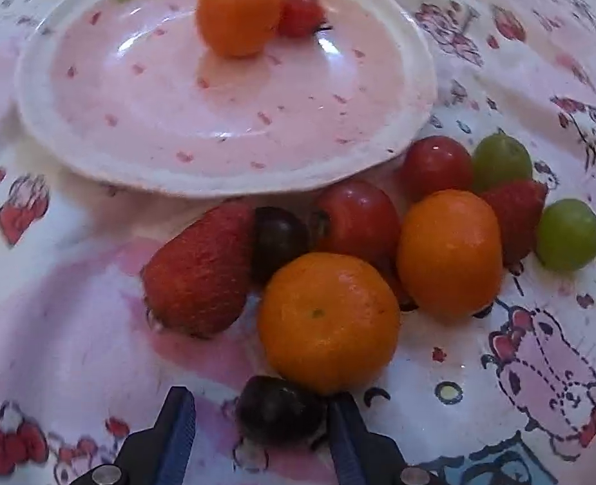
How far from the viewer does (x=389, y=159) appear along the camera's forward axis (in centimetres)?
13.8

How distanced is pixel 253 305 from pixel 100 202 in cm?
6.7

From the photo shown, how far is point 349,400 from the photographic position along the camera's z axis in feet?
0.338

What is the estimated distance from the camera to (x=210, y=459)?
4.16 inches

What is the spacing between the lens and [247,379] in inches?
4.76

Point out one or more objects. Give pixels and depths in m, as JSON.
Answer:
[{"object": "plate", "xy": [76, 99], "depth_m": 0.153}, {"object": "strawberry", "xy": [200, 273], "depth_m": 0.109}, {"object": "tangerine", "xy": [329, 322], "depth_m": 0.106}, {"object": "dark grape", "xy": [279, 410], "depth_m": 0.101}, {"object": "green grapes", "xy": [567, 235], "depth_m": 0.139}]

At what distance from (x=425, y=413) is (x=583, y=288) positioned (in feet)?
0.328

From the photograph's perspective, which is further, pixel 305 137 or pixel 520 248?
pixel 305 137

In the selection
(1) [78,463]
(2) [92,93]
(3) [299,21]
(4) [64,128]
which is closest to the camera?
(1) [78,463]

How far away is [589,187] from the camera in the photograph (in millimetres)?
174

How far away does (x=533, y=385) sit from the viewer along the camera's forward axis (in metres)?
0.121

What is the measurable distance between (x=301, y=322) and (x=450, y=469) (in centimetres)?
6.5

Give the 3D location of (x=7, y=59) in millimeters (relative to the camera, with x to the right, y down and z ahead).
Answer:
(-142, -101, 147)

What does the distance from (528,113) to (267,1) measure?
5.77 inches

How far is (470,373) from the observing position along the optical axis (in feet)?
0.404

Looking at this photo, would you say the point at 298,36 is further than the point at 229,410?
Yes

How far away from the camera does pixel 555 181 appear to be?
0.576ft

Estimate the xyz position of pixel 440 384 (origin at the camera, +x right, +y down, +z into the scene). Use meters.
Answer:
(0.049, 0.046, 0.121)
